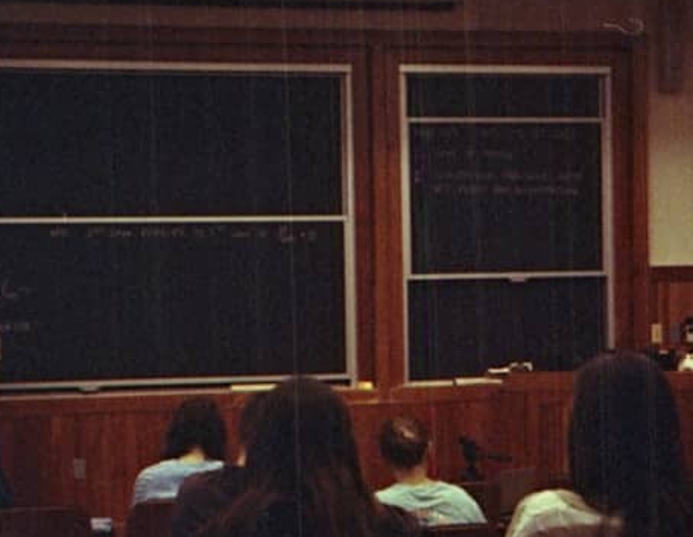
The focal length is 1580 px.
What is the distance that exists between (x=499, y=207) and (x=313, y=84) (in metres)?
1.32

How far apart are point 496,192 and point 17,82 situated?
2.82 meters

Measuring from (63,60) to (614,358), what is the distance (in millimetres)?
6252

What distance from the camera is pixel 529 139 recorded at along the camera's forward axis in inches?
370

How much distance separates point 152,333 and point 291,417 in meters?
5.91

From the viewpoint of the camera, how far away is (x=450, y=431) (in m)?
8.71

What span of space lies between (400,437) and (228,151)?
16.1 ft

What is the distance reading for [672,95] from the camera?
954 centimetres

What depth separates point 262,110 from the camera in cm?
908

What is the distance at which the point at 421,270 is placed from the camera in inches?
364

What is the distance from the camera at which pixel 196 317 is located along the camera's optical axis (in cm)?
897

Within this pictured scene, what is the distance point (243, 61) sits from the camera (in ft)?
29.4

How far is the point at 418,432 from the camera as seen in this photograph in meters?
4.39

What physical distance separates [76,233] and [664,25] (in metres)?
3.67

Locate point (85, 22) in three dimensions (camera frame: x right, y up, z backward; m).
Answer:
(-1.42, 1.35, -8.74)

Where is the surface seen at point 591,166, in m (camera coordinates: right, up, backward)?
(1.48, 0.61, -9.46)

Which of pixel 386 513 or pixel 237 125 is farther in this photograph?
pixel 237 125

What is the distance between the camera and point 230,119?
9030 mm

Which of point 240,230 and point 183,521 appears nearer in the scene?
point 183,521

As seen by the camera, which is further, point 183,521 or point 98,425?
point 98,425

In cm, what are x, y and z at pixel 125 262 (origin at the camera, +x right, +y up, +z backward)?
(-124, 3, -891)
